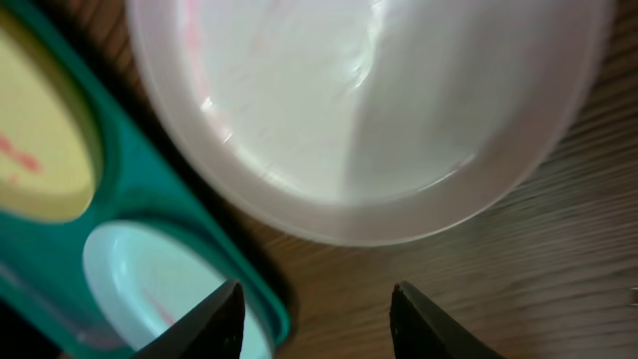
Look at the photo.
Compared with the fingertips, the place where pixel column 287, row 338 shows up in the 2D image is lower.
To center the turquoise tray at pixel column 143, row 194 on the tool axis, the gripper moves 13 centimeters left and 4 centimeters down.
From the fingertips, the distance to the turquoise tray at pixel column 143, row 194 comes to 19 centimeters.
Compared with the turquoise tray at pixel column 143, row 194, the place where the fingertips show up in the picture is lower.
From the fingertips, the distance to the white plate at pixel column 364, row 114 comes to 9 centimeters.
